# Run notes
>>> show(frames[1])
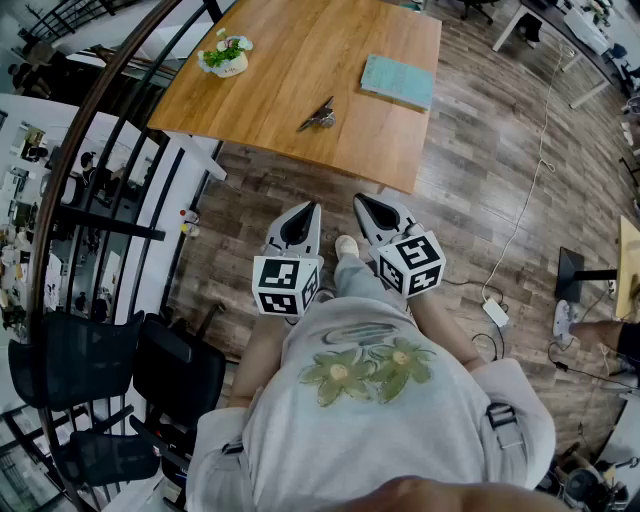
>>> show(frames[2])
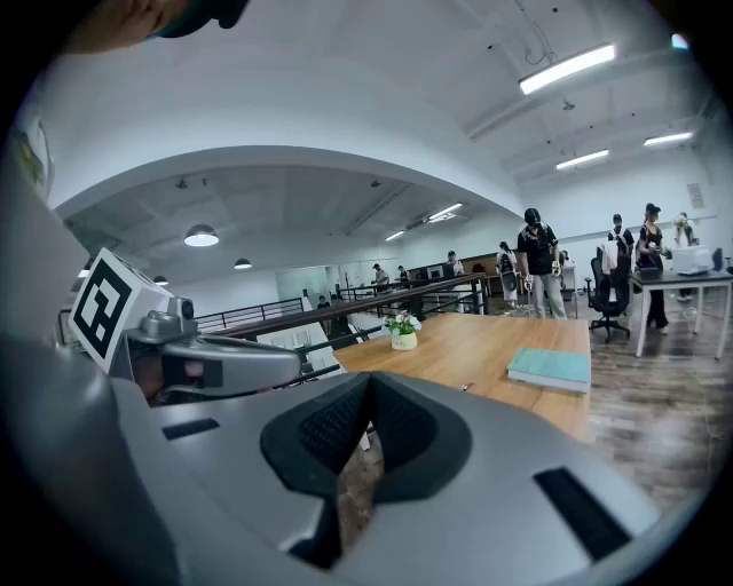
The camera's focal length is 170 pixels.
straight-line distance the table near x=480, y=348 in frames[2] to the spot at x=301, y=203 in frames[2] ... 15.1 feet
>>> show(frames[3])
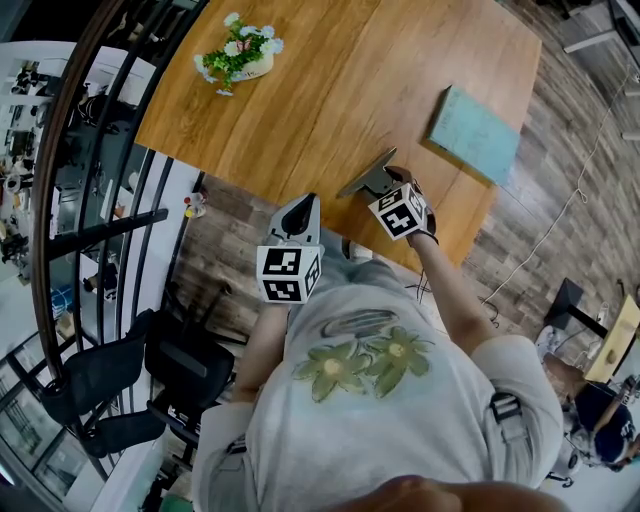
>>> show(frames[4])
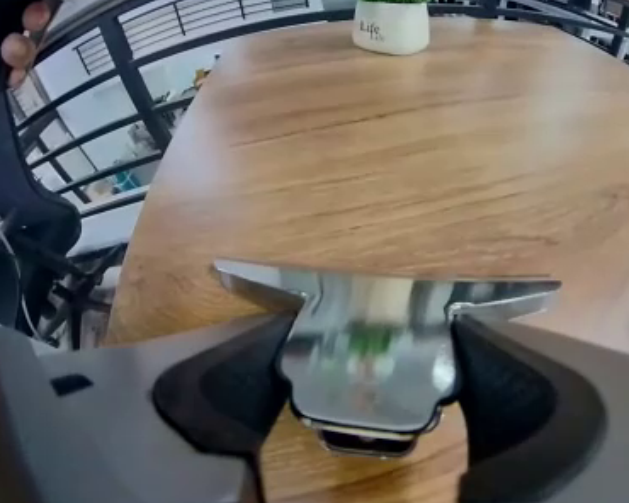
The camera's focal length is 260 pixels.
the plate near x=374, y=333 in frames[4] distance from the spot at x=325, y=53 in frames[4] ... 1.4 feet
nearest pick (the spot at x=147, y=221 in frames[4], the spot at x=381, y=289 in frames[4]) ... The spot at x=381, y=289 in frames[4]
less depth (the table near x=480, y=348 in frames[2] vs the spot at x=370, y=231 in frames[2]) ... The table near x=480, y=348 in frames[2]
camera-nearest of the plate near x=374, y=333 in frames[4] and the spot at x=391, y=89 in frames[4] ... The plate near x=374, y=333 in frames[4]
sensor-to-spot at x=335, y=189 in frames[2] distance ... 12.0 feet
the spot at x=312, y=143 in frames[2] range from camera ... 3.4 feet
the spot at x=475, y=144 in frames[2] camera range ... 7.6 feet
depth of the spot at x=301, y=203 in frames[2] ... 12.8 feet
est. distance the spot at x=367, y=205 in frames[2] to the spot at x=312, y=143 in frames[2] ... 12.7 feet
